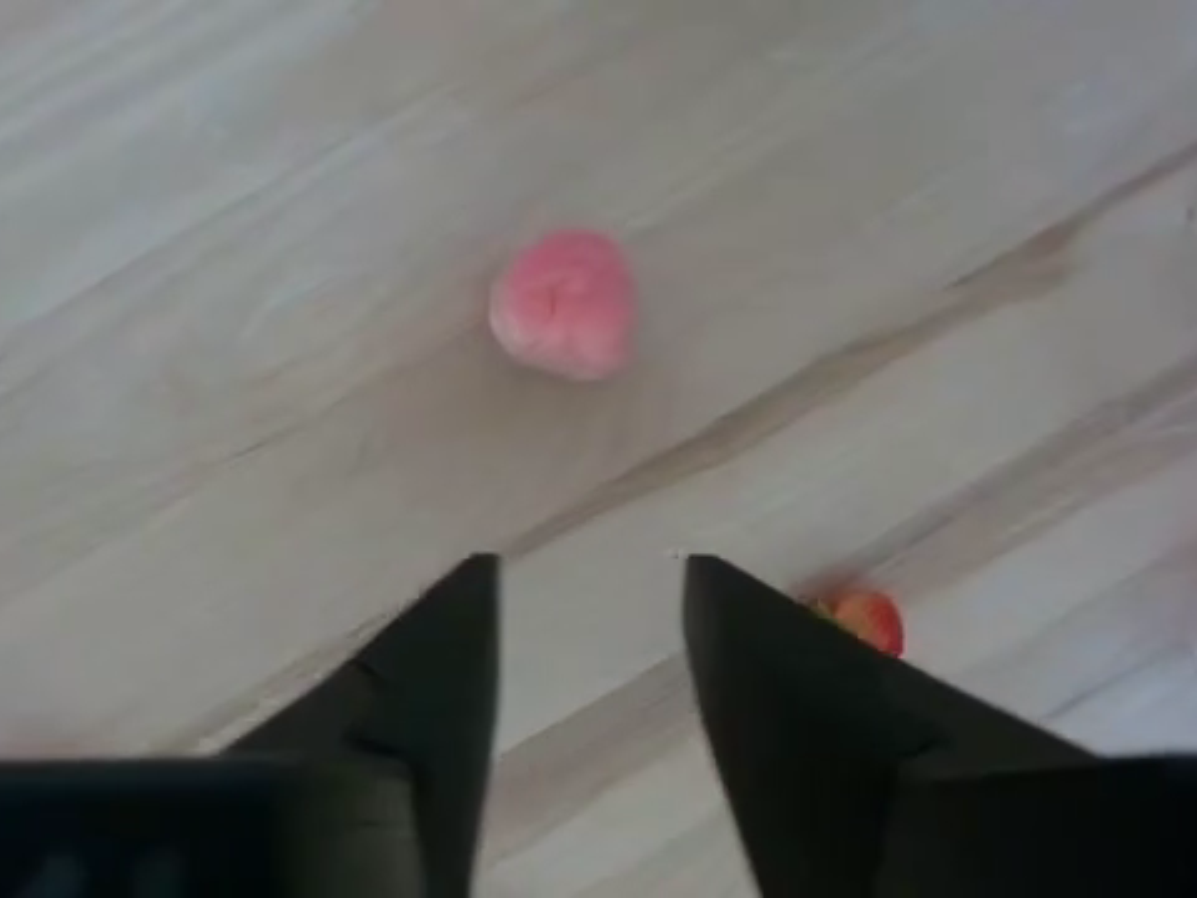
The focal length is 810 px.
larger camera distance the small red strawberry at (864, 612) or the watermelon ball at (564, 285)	The small red strawberry.
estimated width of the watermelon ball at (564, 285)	1.1 inches.
